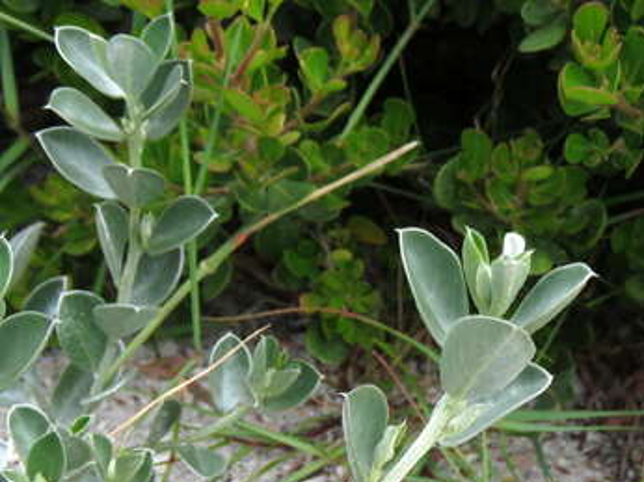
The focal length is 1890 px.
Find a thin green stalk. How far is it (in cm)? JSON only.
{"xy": [239, 242], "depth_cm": 65.2}
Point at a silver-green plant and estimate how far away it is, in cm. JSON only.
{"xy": [123, 194], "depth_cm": 53.4}
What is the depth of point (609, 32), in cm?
61.8
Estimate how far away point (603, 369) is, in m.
0.74
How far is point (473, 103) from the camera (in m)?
0.78
